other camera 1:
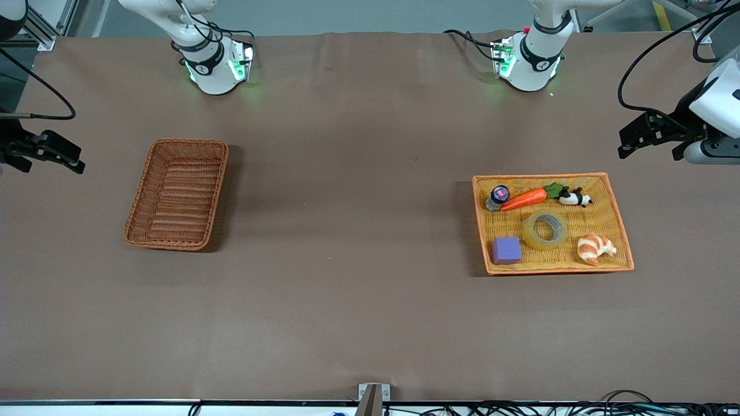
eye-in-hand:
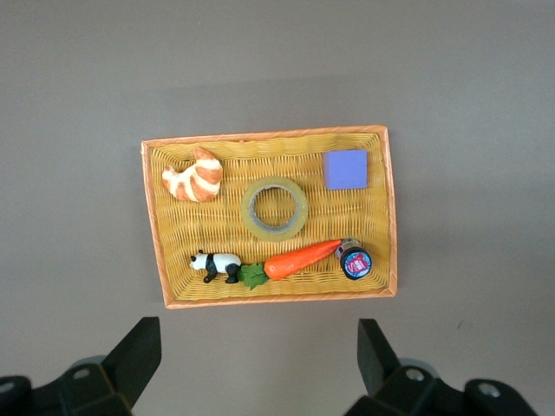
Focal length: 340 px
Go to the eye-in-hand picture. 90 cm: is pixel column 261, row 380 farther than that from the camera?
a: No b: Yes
a
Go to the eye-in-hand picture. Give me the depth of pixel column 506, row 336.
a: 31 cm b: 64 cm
b
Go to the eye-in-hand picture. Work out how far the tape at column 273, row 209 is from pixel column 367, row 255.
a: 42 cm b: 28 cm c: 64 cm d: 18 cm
d
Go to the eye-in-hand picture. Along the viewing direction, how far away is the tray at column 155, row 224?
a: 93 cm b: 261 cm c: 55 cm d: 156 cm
c
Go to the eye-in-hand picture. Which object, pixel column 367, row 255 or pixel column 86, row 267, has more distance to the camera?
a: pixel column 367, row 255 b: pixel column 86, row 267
b
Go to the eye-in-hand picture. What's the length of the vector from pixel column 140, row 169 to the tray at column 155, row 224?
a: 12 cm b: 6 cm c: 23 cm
a
